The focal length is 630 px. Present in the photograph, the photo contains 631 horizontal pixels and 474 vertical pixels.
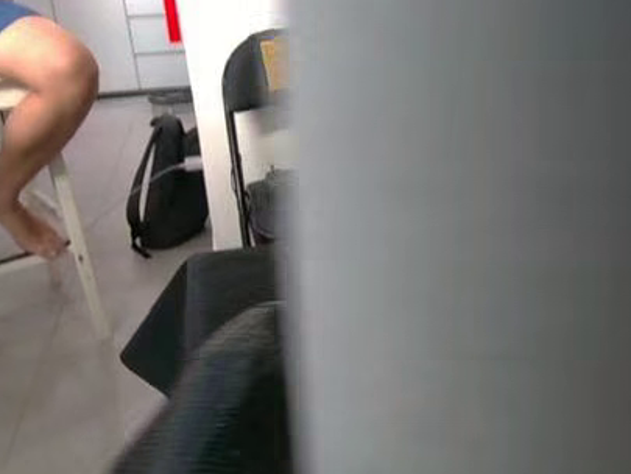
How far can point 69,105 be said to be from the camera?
1255 mm

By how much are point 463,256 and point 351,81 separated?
17 mm

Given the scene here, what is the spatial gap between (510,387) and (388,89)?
0.03 m

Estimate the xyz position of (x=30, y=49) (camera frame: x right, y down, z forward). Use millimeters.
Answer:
(-529, -350, 1210)

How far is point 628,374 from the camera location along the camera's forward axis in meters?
0.05

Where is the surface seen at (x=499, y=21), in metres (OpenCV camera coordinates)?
(0.014, -0.016, 0.046)

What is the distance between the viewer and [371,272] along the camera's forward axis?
0.06 m

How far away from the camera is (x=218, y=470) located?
64 millimetres

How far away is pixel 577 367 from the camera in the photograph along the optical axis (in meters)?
0.05

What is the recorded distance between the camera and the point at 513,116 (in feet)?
0.15

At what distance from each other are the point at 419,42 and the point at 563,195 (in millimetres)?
17

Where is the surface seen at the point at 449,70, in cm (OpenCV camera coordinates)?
(1.0, -1.3, 4.8)

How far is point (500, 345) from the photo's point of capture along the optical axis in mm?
54

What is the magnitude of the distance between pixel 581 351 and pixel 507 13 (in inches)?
1.14

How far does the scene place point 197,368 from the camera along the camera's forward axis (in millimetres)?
75

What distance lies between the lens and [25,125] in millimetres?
1249
